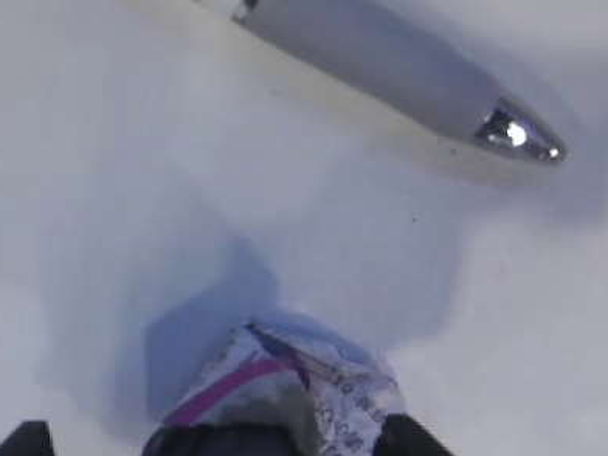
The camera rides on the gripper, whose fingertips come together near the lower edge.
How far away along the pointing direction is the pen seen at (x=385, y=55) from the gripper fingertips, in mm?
13 mm
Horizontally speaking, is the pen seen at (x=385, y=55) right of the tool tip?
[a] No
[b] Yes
b
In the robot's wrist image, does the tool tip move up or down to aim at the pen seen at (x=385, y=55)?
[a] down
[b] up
b
